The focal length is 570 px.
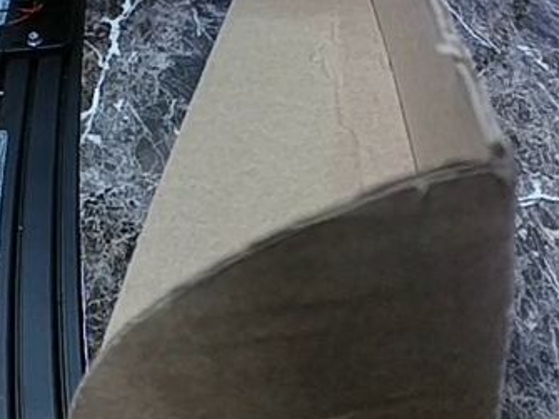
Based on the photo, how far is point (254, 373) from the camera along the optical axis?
0.065 m

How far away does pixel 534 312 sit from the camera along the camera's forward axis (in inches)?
15.15

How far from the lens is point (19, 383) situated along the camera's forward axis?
31.2 centimetres

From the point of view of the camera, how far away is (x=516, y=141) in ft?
1.608

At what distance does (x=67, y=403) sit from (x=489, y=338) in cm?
30.5

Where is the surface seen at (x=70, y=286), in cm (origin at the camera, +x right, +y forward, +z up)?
(-13.6, 35.5, -5.1)

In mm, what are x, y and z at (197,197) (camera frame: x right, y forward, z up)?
(-18, 126, 3)

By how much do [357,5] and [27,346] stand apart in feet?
0.894

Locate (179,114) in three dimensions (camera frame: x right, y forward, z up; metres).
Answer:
(-0.081, 0.454, 0.077)

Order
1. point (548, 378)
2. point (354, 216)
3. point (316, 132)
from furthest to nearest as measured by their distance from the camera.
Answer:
1. point (548, 378)
2. point (316, 132)
3. point (354, 216)

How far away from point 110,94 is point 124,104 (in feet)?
0.056

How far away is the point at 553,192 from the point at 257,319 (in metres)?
0.462

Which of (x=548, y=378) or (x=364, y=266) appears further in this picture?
(x=548, y=378)

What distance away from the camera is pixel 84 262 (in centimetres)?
36.5

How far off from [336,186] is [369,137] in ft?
0.082

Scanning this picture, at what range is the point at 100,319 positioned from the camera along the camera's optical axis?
34.4cm

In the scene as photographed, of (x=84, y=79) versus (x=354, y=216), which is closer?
(x=354, y=216)

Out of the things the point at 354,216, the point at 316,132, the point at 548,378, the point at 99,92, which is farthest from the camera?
the point at 99,92

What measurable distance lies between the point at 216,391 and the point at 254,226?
53mm

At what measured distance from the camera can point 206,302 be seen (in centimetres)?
6.2

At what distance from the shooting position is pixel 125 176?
0.411 metres

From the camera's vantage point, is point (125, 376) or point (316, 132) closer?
point (125, 376)

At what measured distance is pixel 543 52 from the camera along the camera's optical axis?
1.914 feet
